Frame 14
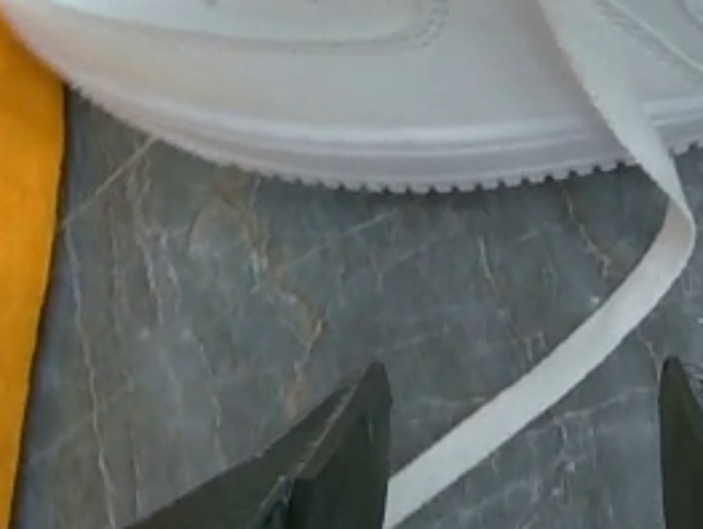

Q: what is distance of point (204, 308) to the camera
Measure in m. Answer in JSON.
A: {"answer_m": 0.234}
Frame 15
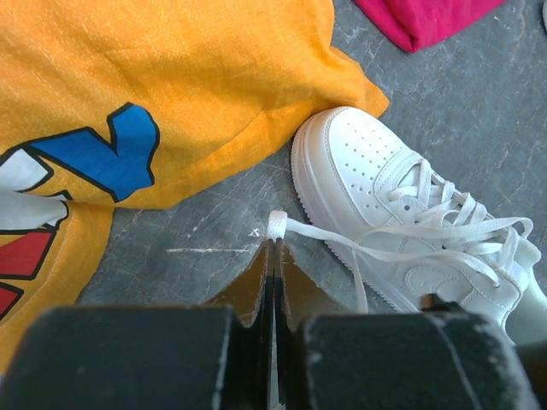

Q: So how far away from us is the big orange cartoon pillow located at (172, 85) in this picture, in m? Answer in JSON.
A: {"answer_m": 0.178}
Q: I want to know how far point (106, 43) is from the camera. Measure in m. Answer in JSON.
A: {"answer_m": 0.143}
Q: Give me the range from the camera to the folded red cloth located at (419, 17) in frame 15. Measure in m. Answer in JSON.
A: {"answer_m": 0.361}
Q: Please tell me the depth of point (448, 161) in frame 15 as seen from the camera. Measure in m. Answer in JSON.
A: {"answer_m": 0.377}
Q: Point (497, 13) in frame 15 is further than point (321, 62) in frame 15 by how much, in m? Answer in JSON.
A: {"answer_m": 0.203}
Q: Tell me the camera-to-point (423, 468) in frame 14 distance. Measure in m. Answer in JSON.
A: {"answer_m": 0.214}
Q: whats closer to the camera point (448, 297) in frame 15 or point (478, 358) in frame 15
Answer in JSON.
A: {"answer": "point (478, 358) in frame 15"}
